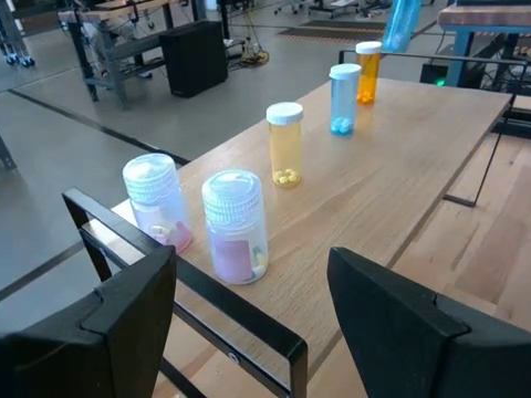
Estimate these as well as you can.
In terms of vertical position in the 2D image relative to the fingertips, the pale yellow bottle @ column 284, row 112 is further up.
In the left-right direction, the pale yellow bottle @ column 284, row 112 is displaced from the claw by 3 cm right.
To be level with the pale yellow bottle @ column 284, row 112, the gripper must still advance 17 cm.
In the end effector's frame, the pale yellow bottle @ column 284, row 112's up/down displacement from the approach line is 3 cm up.
